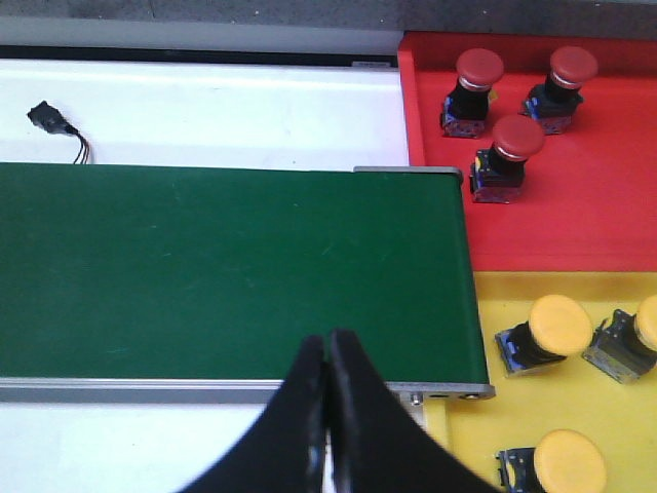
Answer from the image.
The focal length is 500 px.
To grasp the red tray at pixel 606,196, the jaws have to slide right.
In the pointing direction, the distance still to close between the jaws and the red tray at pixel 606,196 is 12.9 in.
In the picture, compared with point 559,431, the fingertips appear higher.
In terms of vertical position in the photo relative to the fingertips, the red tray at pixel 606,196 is further up.
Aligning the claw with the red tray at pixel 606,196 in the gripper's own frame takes 9.3 in right and 2.1 in down.
